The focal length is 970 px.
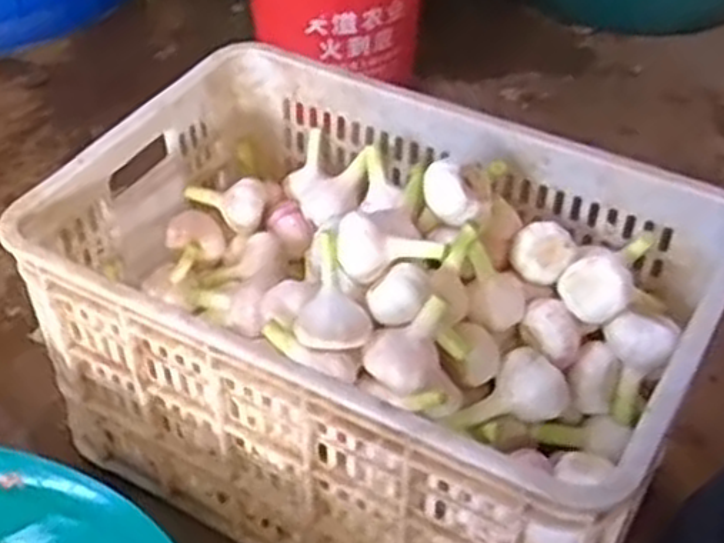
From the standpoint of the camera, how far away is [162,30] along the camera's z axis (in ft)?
5.21

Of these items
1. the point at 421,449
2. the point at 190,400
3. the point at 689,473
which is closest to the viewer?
the point at 421,449

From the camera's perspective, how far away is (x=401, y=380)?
0.77 m

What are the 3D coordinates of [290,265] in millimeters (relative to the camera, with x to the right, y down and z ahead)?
(-71, -6, 954)

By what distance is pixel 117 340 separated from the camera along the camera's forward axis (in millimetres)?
788

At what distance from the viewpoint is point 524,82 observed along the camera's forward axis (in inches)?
55.81

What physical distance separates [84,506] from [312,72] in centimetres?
46.3

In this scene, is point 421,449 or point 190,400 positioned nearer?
point 421,449

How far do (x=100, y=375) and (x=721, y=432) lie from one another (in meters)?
0.62

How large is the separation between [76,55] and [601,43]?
801 millimetres

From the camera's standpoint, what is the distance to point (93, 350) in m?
0.81

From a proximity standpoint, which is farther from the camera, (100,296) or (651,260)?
(651,260)

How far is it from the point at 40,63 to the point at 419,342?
0.97 metres

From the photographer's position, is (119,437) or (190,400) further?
(119,437)

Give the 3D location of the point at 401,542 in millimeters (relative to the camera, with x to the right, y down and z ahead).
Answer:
(30, 208, 742)

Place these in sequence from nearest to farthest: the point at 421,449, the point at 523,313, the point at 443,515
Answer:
the point at 421,449, the point at 443,515, the point at 523,313

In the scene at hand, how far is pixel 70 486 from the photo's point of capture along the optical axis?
733mm

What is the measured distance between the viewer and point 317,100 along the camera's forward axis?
962mm

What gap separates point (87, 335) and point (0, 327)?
1.112 ft

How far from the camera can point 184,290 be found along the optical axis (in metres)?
0.93

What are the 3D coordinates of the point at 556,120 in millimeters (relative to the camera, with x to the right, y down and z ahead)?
(276, -215, 1402)

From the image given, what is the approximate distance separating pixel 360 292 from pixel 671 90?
81.3cm

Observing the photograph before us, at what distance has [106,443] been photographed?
927mm
